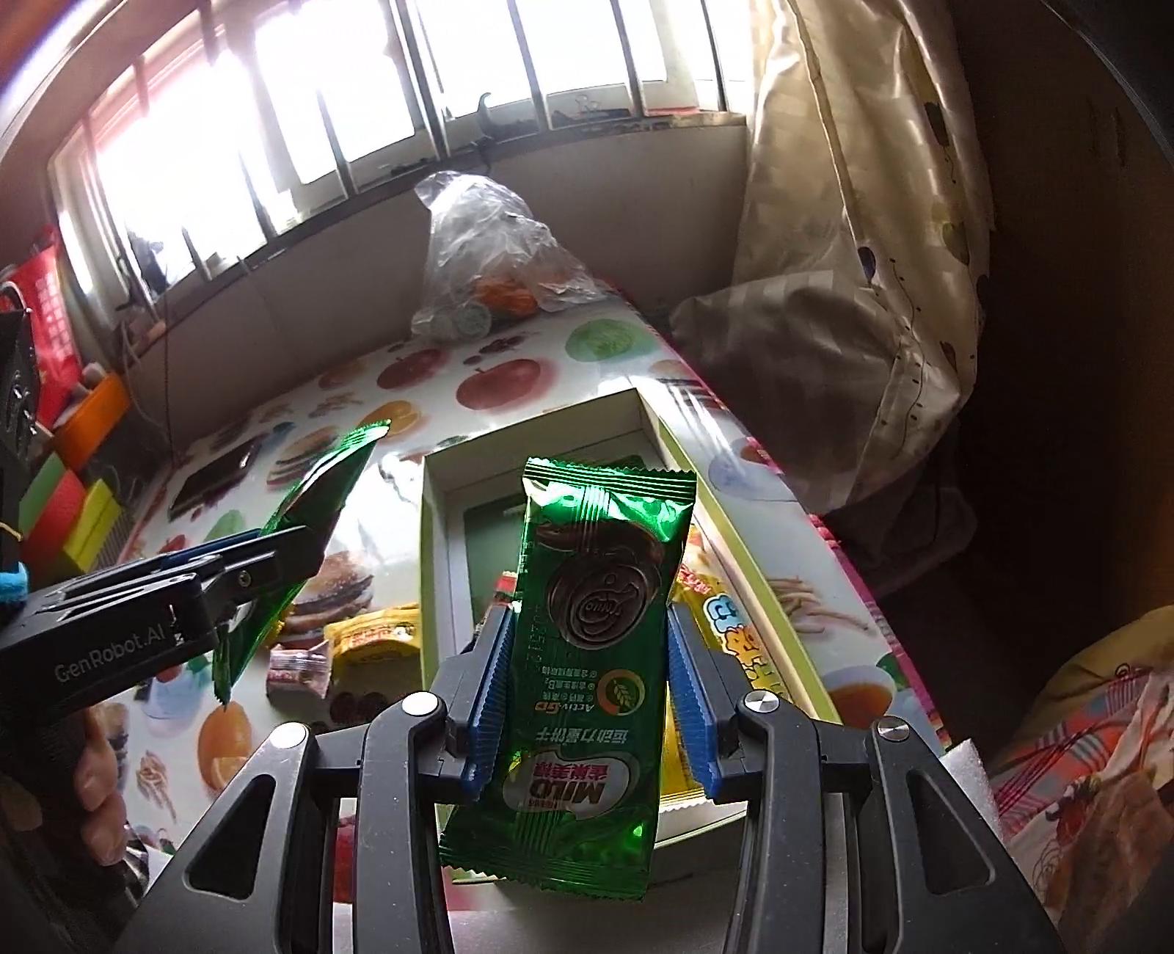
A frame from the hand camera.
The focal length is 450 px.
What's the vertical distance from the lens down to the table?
Around 19.3 centimeters.
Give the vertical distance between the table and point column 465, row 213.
Around 14.7 centimeters.
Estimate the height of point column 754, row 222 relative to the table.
Around 4.5 centimeters.
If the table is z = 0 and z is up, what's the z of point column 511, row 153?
Around 19.9 centimeters.
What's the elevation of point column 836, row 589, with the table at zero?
Around 0.0 centimeters.
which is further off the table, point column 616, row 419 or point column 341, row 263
Point column 341, row 263.
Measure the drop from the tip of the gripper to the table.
Around 7.7 centimeters.
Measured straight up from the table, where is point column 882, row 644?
Around 0.0 centimeters.
